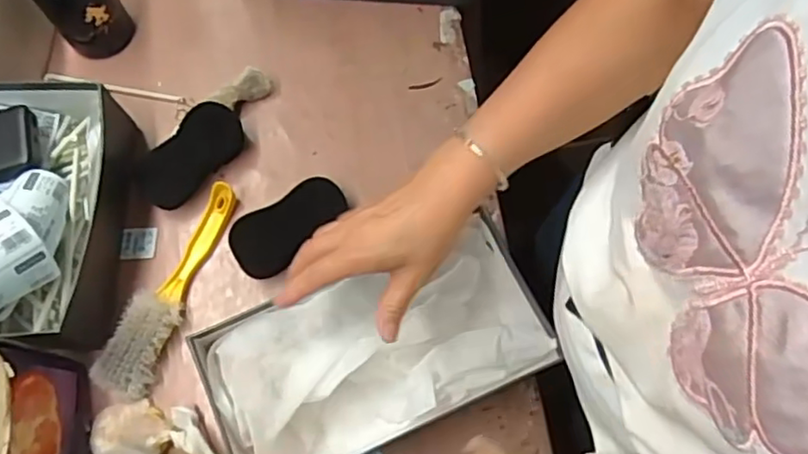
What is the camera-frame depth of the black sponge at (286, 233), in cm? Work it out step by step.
Opposite edges: (236, 262), (343, 191)
Physical span across the line of sight: about 13.4 cm
Span in pixels = sqrt((343 - 236)^2 + (262 - 191)^2) = 128 px
Focal length: about 630 px
Distance = focal length * physical span / span in pixels = 630 * 13.4 / 128 = 66.0 cm
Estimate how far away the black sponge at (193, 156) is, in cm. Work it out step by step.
Opposite edges: (146, 201), (236, 110)
Physical span across the line of sight: about 14.0 cm
Span in pixels = sqrt((236 - 146)^2 + (201 - 110)^2) = 128 px
Distance = focal length * physical span / span in pixels = 630 * 14.0 / 128 = 68.9 cm
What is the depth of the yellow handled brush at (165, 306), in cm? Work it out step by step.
Opposite edges: (215, 182), (113, 401)
Physical span across the line of sight: about 24.7 cm
Span in pixels = sqrt((215 - 113)^2 + (401 - 182)^2) = 242 px
Distance = focal length * physical span / span in pixels = 630 * 24.7 / 242 = 64.3 cm
